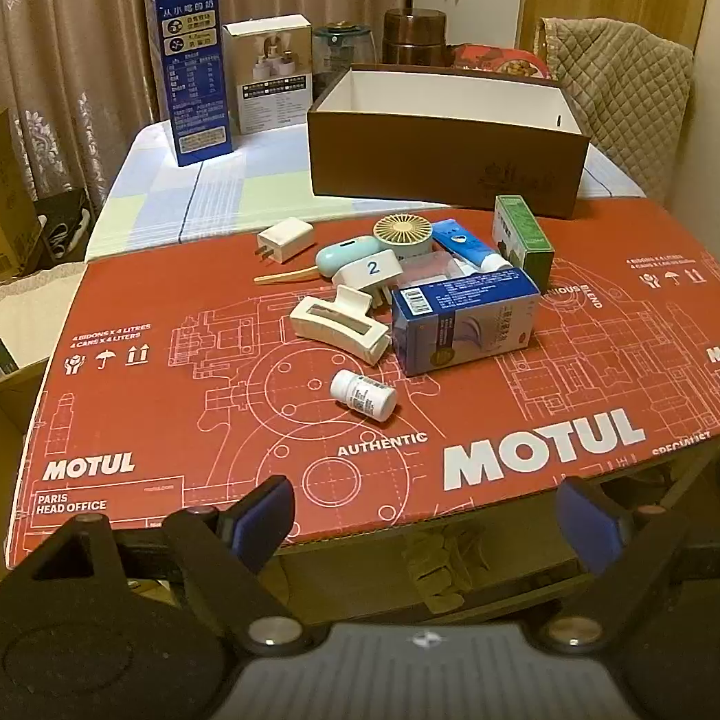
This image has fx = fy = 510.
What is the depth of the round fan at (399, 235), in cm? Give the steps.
Physical span ≈ 5.9 cm
Edges: (375, 235), (431, 235)
Span in the image = 431 − 375 = 56 px
Distance = focal length × physical span ÷ span in the image = 510 × 5.9 ÷ 56 = 53.7 cm
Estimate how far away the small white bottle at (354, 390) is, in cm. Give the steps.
Physical span ≈ 5.3 cm
Edges: (332, 380), (394, 408)
Span in the image = √((394 − 332)² + (408 − 380)²) = 68 px
Distance = focal length × physical span ÷ span in the image = 510 × 5.3 ÷ 68 = 39.8 cm
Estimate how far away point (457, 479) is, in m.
0.366
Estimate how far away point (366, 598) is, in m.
0.676
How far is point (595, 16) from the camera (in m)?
0.878
